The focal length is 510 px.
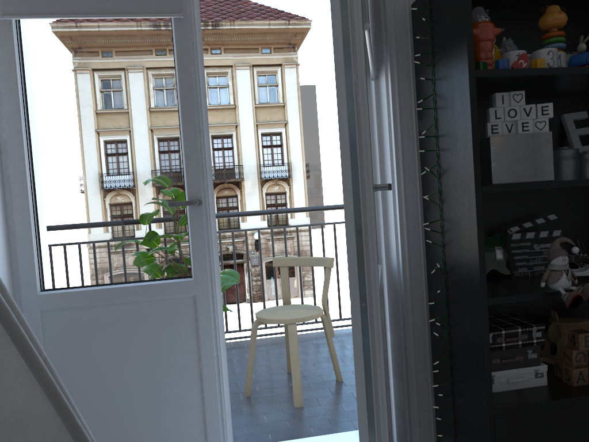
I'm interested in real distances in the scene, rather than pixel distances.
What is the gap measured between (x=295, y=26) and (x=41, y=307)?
2378 centimetres

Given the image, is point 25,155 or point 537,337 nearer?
point 537,337

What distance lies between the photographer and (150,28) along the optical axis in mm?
1711

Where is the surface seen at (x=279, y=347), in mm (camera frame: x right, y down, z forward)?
(-106, 882, 3669)

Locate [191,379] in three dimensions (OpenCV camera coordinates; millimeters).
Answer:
(-355, 533, 1762)

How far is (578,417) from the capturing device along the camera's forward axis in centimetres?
142

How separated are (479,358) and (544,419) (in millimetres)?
250

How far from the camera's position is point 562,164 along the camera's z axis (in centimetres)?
165

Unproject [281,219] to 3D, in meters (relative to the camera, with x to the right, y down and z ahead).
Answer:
(-0.62, -0.27, 24.47)

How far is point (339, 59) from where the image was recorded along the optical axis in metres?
1.27

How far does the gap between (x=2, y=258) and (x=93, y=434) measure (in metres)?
0.66

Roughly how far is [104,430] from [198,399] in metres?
0.32

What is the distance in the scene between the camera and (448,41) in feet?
4.70

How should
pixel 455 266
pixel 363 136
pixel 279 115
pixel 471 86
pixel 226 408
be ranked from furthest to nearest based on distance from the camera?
pixel 279 115 → pixel 226 408 → pixel 455 266 → pixel 471 86 → pixel 363 136

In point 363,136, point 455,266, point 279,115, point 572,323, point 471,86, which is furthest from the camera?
point 279,115

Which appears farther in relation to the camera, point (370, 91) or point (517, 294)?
point (370, 91)

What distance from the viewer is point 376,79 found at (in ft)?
5.86

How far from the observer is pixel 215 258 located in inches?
71.0

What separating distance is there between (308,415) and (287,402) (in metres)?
0.21

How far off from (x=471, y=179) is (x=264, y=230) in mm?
22770

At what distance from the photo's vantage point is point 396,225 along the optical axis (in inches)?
67.9

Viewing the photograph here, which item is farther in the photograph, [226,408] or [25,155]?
[226,408]

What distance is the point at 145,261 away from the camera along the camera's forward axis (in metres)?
1.73
